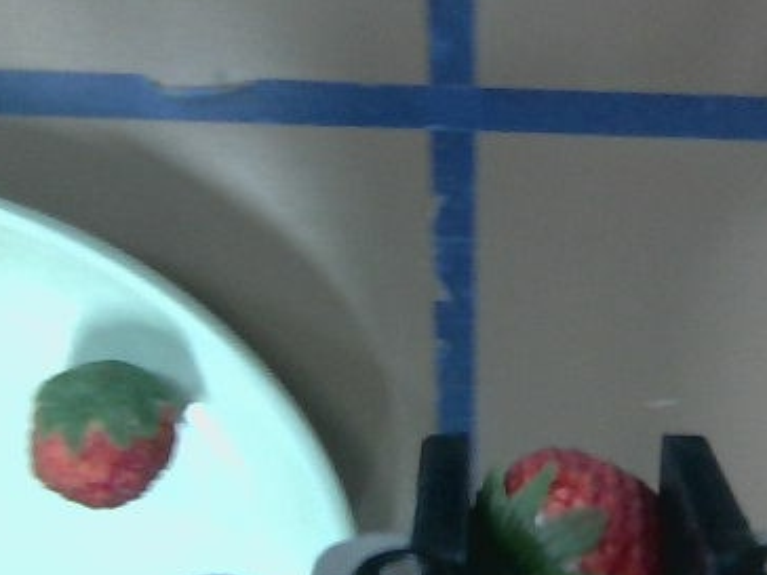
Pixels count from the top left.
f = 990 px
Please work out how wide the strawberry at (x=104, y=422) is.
The strawberry at (x=104, y=422) has a width of 2.9 centimeters.

